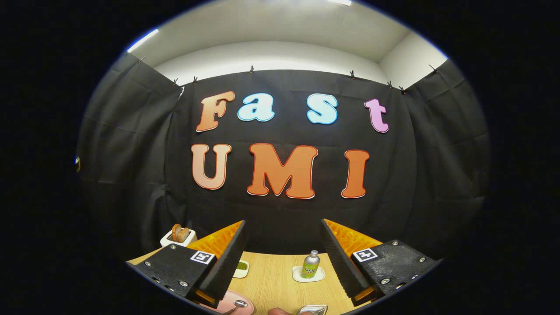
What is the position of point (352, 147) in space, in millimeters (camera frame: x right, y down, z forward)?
(401, -107, 758)

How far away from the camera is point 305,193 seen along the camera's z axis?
0.74 m

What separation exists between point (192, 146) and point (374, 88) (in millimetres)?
1458

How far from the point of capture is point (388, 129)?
759 mm

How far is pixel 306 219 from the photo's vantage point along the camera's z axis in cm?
73.0

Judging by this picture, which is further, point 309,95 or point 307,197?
point 309,95

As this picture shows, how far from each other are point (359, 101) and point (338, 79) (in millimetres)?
254

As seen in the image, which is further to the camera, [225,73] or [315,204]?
[225,73]

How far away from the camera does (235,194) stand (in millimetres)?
773

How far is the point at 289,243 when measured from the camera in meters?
0.72

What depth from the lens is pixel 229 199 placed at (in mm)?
775

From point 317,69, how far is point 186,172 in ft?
4.68

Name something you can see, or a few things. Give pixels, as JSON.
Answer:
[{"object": "pale wooden table", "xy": [275, 280]}]

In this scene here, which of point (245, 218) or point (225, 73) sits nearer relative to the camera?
point (245, 218)

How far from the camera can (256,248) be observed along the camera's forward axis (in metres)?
0.72

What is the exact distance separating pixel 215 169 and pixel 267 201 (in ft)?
1.26

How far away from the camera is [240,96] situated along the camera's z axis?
34.13 inches

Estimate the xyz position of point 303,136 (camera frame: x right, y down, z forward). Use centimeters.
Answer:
(11.0, -17.0, 78.2)
